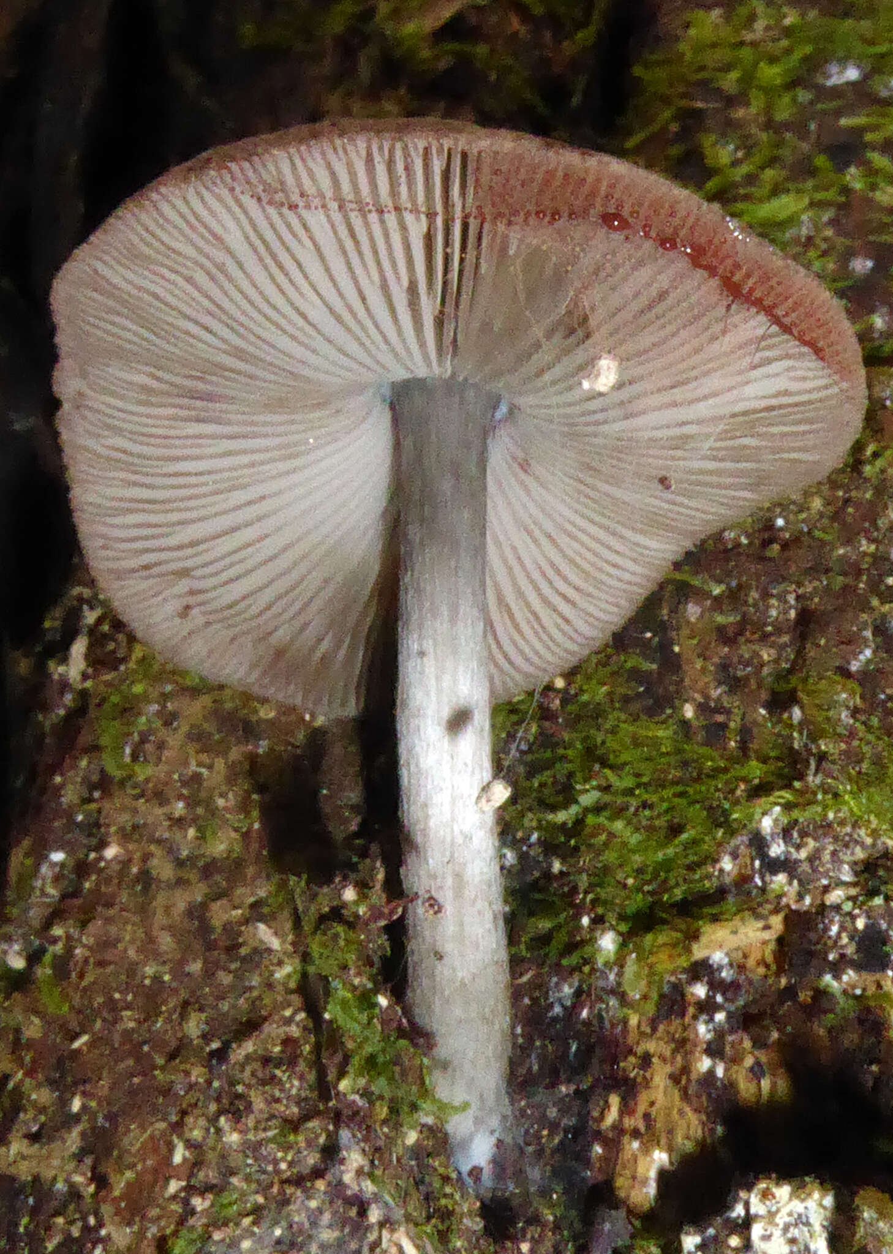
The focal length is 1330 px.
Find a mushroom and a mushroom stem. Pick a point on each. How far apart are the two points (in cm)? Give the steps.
Mushroom: at (429, 452), depth ≈ 8.1 cm
Mushroom stem: at (448, 762), depth ≈ 8.0 cm
Offset in the image plane ≈ 1.9 cm
Depth offset = 8.1 − 8.0 = 0.1 cm
Distance = √(offset in the image plane² + depth offset²) = √(1.9² + 0.1²) = 1.9 cm
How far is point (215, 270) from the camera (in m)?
0.065
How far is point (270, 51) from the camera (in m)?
0.100
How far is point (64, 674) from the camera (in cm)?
9.3
